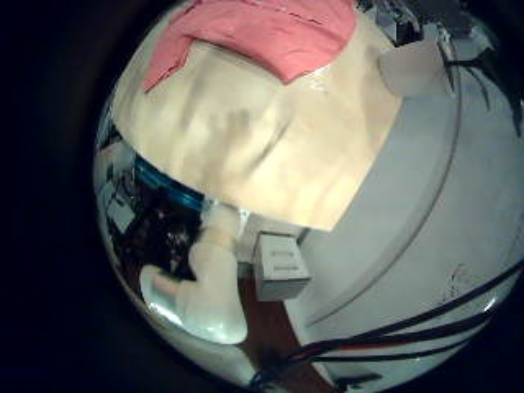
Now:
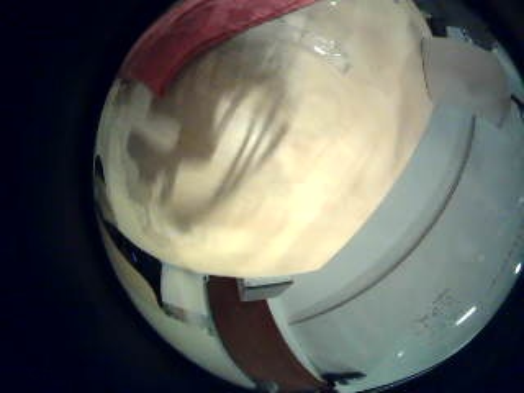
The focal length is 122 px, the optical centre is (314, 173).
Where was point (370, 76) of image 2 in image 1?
[340, 96]
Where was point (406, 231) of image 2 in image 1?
[410, 216]
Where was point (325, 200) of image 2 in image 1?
[326, 157]
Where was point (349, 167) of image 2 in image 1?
[336, 139]
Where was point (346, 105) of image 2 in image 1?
[329, 110]
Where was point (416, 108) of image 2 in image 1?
[380, 107]
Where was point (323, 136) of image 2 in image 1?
[321, 123]
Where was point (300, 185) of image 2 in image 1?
[312, 145]
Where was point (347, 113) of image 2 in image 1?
[331, 113]
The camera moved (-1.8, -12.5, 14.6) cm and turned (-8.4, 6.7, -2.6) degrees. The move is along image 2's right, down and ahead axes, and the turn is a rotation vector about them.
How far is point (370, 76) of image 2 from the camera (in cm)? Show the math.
In image 1: (340, 96)
Lens distortion: too large to triangulate
Estimated depth ≈ 10.8 cm
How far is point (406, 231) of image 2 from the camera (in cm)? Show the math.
In image 1: (410, 216)
Lens distortion: too large to triangulate
Estimated depth ≈ 50.6 cm
